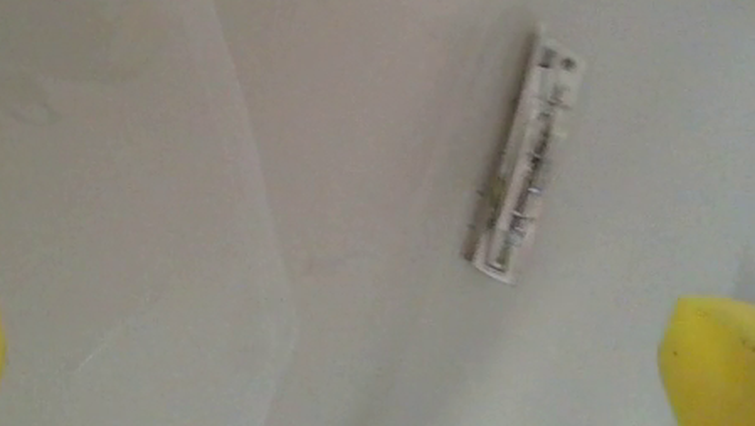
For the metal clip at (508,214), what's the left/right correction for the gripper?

0.067 metres right.

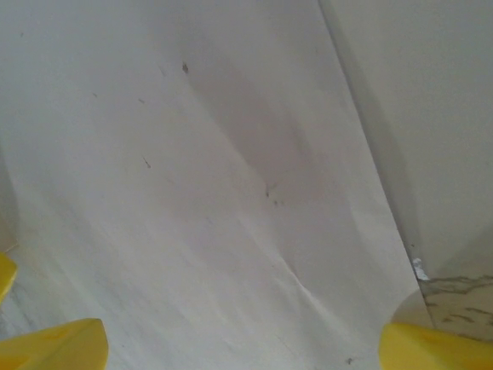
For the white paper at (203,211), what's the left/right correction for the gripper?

0.014 metres left.

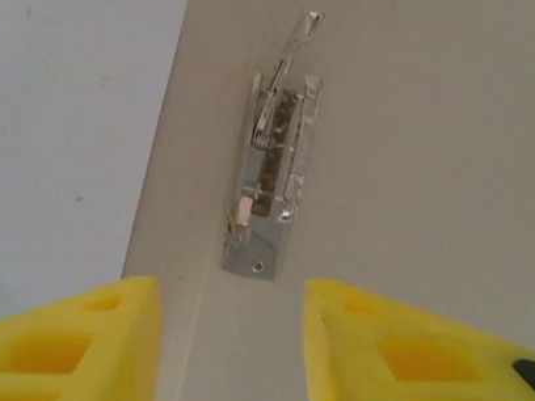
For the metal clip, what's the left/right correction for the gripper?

0.022 metres right.

